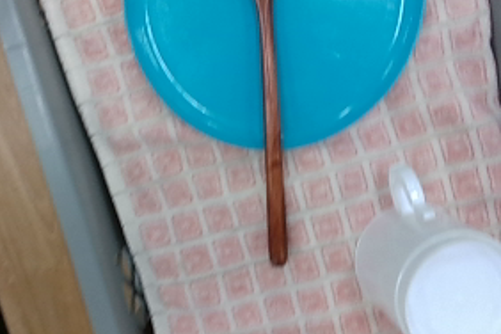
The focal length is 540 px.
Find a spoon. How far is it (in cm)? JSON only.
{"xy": [270, 139], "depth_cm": 33.0}
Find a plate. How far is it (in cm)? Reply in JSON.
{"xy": [341, 50], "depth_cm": 33.0}
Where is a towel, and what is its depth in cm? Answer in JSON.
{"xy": [182, 210], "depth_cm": 35.7}
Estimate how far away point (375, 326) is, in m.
0.35
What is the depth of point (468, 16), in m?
0.32
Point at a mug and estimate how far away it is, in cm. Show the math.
Pixel: (439, 281)
Endpoints: (395, 324), (476, 230)
Span in the image = √((476 - 395)² + (324 - 230)²) = 124 px
Actual span ≈ 6.3 cm
Distance = focal length × actual span / span in the image = 540 × 6.3 / 124 = 27.4 cm
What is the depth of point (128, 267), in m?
0.37
